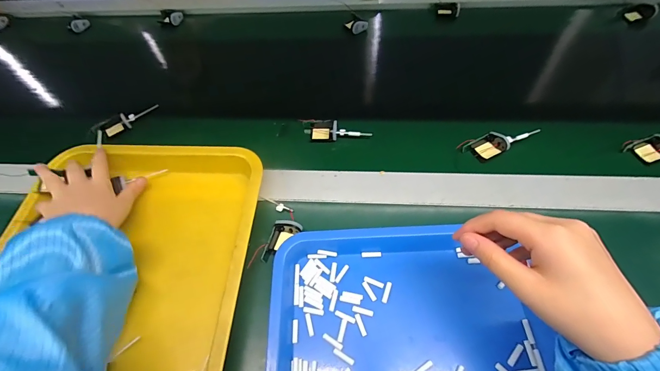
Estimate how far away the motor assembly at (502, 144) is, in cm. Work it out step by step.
Endpoints: (457, 148), (540, 129)
True size ≈ 12.1 cm
Size in the image = √((540 - 457)² + (148 - 129)²) = 85 px
Focal length ≈ 330 px
Depth = focal length × true size / size in the image = 330 × 12.1 / 85 = 47.0 cm
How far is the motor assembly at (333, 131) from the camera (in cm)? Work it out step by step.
Endpoints: (305, 133), (372, 133)
True size ≈ 10.1 cm
Size in the image = 372 - 305 = 67 px
Depth = focal length × true size / size in the image = 330 × 10.1 / 67 = 49.7 cm
